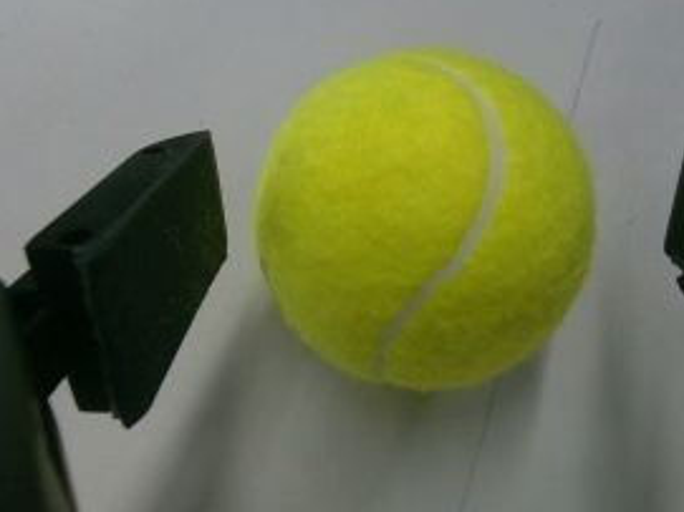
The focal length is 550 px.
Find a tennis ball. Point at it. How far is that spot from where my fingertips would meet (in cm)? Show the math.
Where the fingertips would meet: pixel (434, 185), depth ≈ 10.8 cm
Tennis ball: pixel (425, 215), depth ≈ 8.1 cm
Forward = object depth - fingertip depth = 8.1 - 10.8 = -2.7 cm
Right of the fingertips ≈ -0.3 cm
Down from the fingertips ≈ 0.6 cm
Straight-line distance = √(forward² + right² + down²) = √((-2.7)² + (-0.3)² + 0.6²) = 2.8 cm
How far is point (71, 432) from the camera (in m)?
0.108
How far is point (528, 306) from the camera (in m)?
0.088
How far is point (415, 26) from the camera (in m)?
0.196
